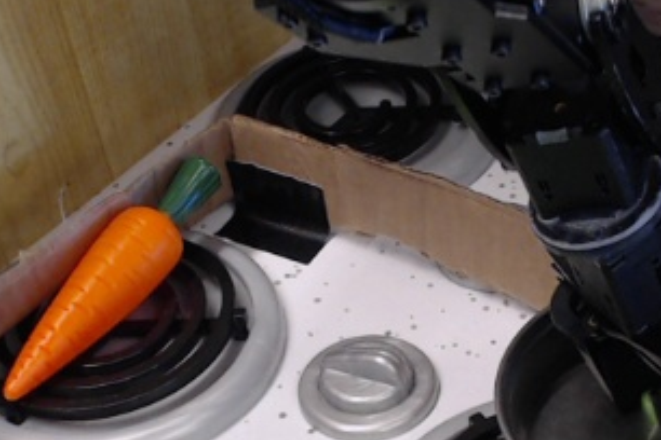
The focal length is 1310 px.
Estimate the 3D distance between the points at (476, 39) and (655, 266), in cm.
10.7
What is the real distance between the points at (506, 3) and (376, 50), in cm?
3.2
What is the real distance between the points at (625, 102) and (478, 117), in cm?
4.0
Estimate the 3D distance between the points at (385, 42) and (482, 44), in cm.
2.1
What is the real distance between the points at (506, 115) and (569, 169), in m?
0.022
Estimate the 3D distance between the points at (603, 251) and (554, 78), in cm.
5.7
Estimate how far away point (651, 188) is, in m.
0.354
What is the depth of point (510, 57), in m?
0.296
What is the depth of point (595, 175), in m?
0.339
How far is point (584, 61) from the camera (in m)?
0.307
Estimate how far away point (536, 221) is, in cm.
36.3
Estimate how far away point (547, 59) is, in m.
0.296
